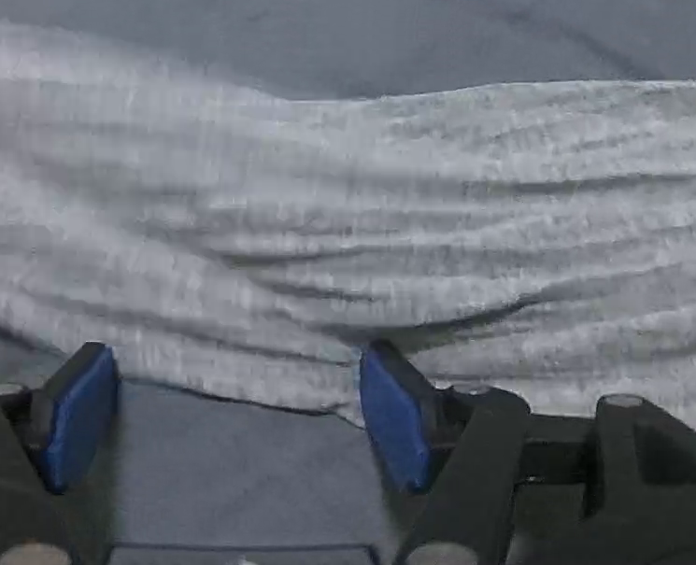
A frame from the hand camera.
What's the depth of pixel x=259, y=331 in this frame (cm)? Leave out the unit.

15.3

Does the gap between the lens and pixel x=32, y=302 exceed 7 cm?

Yes.

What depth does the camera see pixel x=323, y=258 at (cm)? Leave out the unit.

15.1

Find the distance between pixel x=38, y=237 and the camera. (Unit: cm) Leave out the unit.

14.9

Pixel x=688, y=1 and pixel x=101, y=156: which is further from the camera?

pixel x=688, y=1

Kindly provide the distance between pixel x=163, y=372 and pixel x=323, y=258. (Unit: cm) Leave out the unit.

4.5

